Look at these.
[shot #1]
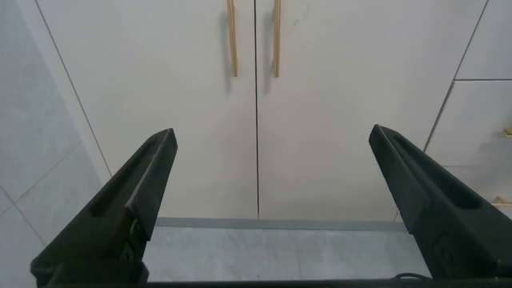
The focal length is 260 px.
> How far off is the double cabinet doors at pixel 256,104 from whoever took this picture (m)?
0.556 metres.
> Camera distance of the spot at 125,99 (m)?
0.557 metres.
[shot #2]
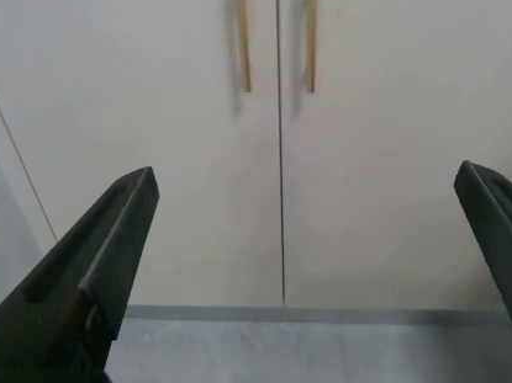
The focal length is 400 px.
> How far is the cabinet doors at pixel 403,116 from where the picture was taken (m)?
0.526 metres.
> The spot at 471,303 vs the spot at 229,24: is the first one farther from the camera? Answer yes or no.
Yes.
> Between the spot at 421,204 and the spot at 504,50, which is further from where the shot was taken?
The spot at 421,204.
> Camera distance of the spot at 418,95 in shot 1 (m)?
0.531 metres.
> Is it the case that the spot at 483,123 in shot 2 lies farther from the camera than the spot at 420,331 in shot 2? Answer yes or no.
No.
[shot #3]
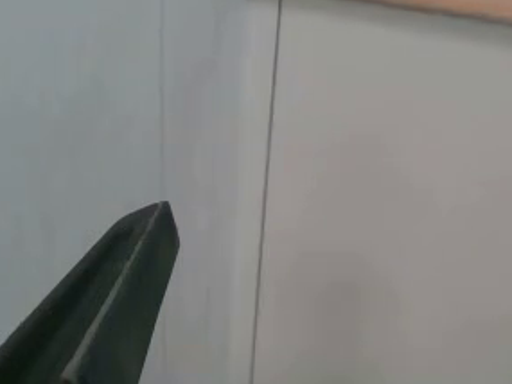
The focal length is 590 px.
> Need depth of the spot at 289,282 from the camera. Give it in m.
0.751 metres.
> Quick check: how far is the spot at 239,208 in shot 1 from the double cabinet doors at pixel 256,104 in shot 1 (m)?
0.327 metres.
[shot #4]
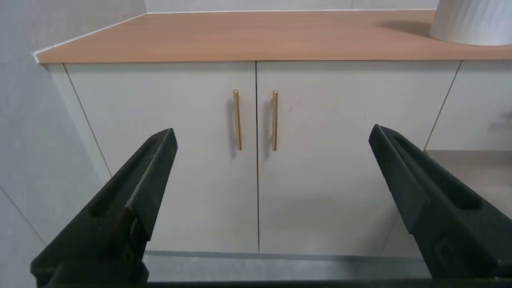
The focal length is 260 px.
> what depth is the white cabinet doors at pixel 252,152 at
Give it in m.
0.622 metres.
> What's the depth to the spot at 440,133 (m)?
0.577 metres.
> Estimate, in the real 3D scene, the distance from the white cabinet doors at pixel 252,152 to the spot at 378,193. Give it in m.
0.354 metres.
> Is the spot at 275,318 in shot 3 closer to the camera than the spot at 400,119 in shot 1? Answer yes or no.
No.
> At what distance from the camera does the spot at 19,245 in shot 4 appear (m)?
0.496 metres.
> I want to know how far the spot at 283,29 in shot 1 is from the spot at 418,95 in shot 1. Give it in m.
0.310 metres.
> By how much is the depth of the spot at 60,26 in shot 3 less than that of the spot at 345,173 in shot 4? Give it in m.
0.254 metres.
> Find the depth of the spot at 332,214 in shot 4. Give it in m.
0.741 metres.
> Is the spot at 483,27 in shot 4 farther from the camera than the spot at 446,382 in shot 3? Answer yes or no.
No.
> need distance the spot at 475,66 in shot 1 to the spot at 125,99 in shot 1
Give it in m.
0.700 metres.
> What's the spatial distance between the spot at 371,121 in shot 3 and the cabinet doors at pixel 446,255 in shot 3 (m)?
0.186 metres.
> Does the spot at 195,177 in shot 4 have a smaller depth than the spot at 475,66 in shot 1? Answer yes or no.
No.
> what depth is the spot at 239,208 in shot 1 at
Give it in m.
0.743 metres.
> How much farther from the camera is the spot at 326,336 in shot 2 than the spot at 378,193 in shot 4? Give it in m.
0.132 metres.
